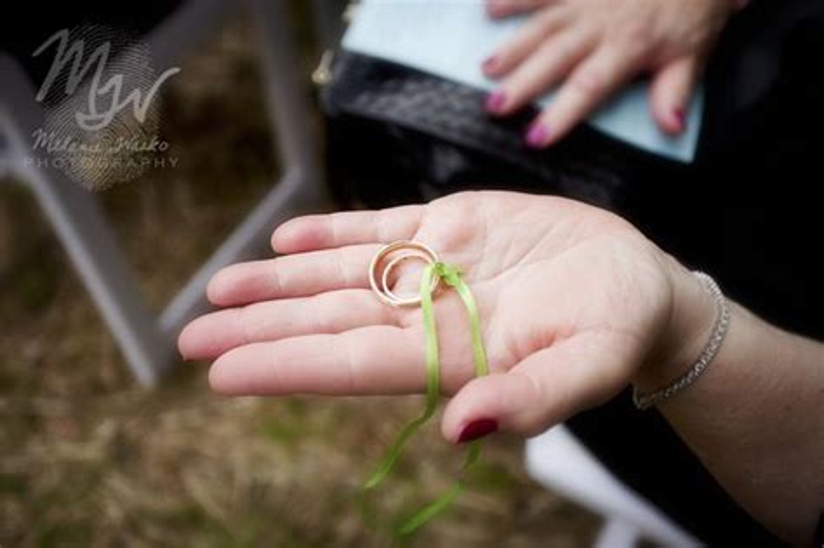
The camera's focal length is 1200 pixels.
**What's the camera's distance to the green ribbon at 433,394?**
39 cm

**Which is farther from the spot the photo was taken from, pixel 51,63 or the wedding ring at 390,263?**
pixel 51,63

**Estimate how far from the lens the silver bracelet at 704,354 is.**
41 cm

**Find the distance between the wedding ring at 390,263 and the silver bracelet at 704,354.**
11 cm

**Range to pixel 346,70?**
52 cm

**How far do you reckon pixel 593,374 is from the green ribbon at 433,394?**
5 cm

